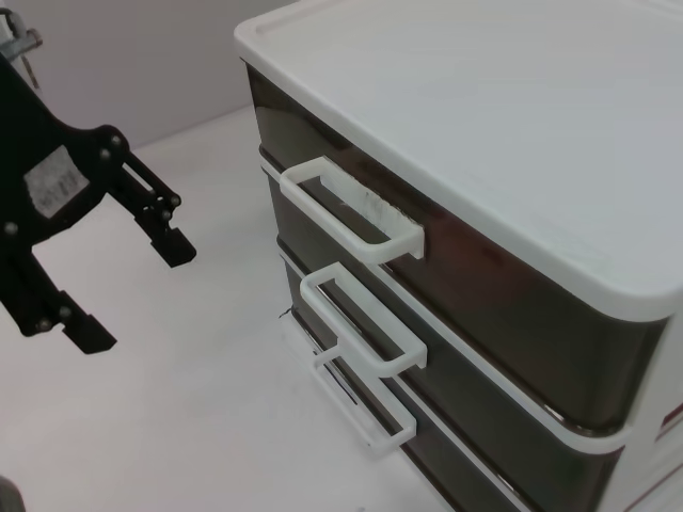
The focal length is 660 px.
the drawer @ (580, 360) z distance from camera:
284 millimetres
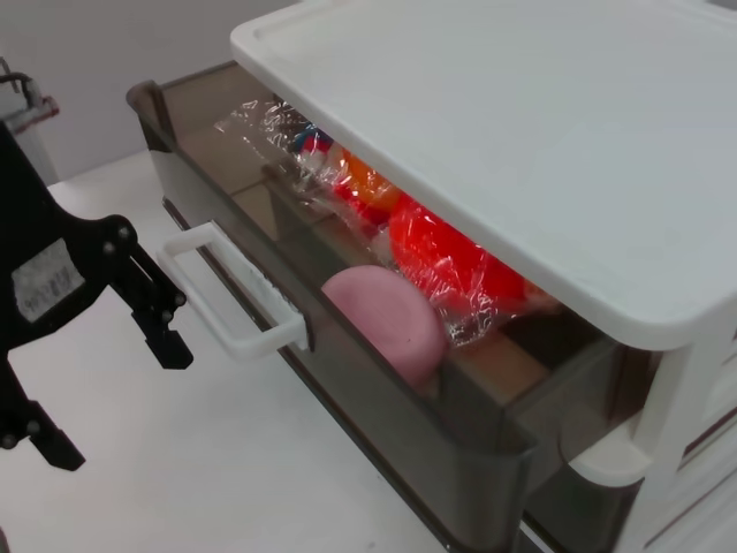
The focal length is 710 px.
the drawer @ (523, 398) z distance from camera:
262 millimetres
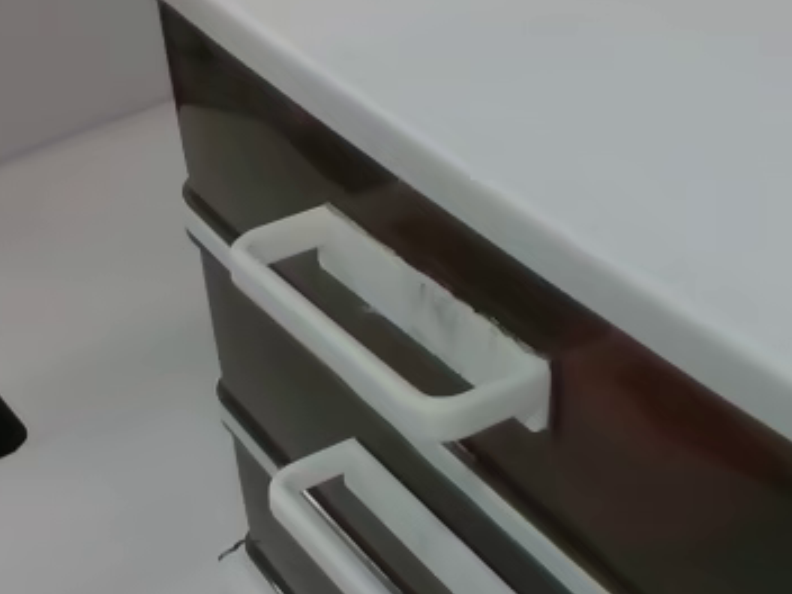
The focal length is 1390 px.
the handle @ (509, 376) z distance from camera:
335 millimetres
